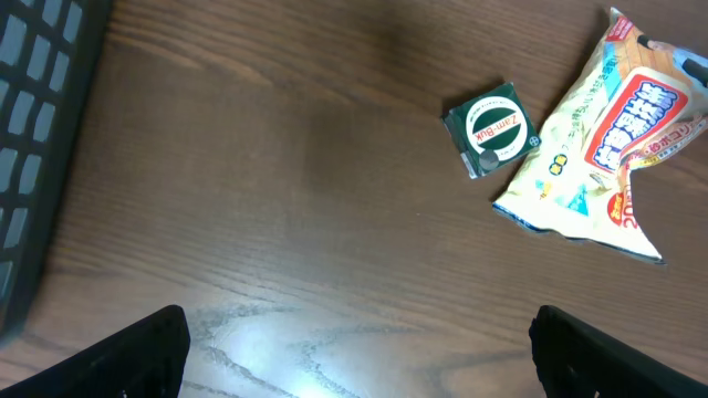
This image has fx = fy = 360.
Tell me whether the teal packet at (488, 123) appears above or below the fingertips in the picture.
above
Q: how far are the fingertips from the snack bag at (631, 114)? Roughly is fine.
0.31 metres
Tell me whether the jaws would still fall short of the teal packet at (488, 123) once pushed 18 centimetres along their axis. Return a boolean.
true
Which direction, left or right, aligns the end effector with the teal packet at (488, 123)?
right
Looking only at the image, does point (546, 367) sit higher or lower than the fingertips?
lower
